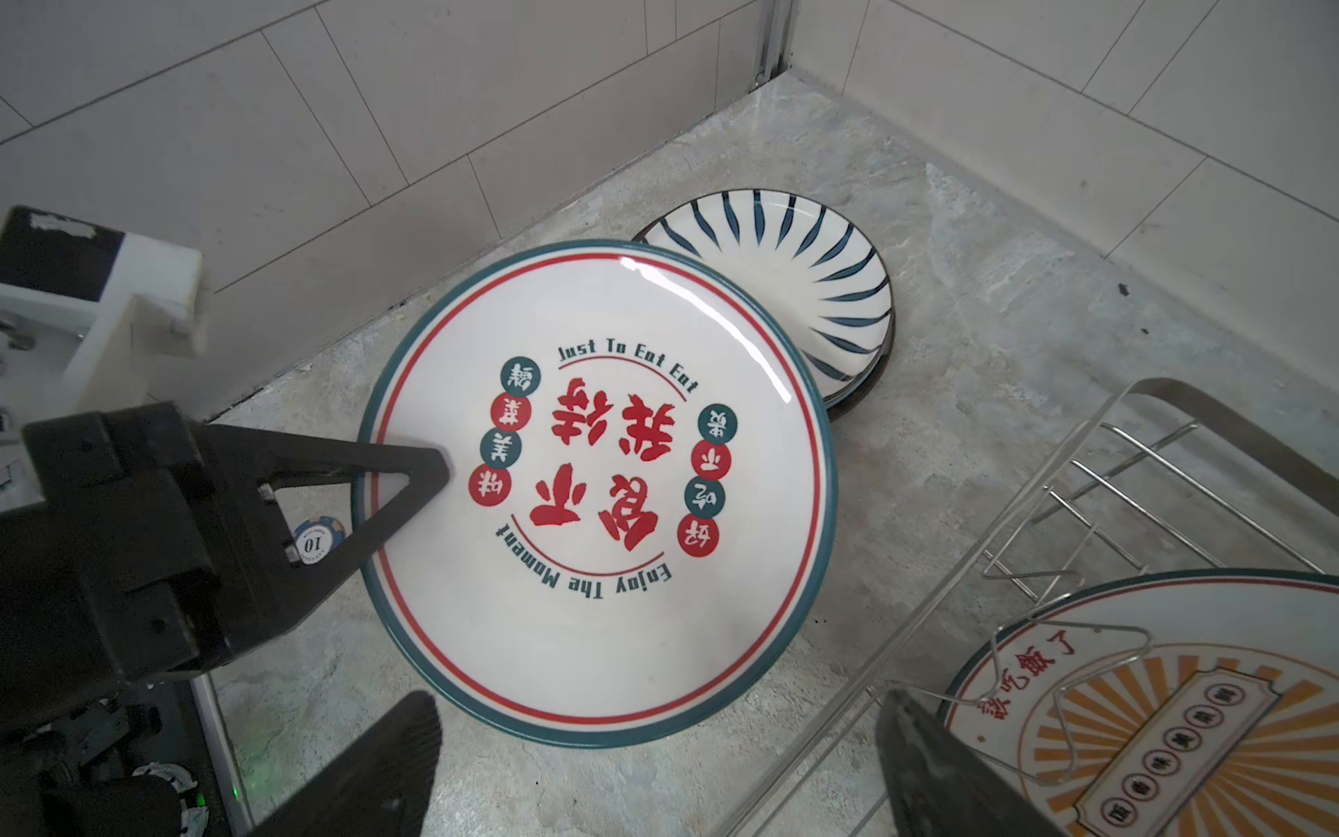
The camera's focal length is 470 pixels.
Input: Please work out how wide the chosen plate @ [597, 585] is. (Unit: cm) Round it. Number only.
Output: 18
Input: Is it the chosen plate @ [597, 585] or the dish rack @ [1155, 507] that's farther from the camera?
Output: dish rack
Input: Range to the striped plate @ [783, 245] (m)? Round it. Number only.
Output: 0.38
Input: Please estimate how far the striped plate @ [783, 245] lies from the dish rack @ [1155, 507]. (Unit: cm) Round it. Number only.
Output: 31
